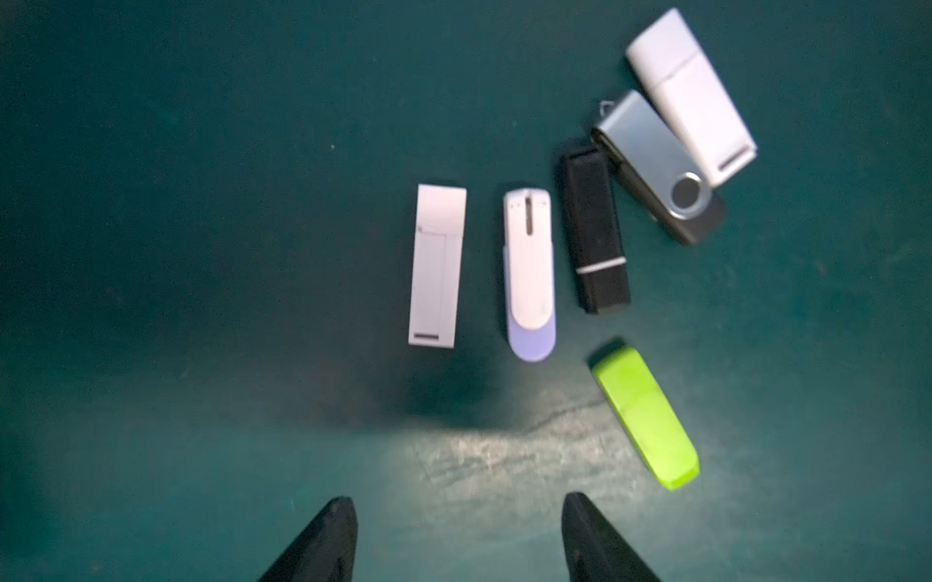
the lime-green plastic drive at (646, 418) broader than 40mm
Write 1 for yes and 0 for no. 0
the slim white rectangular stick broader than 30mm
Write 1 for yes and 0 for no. 0
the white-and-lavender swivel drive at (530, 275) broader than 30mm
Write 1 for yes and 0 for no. 0
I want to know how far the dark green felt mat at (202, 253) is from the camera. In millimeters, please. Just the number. 131
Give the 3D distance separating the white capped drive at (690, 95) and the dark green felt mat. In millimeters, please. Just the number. 193
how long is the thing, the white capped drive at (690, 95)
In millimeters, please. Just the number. 58
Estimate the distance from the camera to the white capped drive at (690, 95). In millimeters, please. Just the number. 116
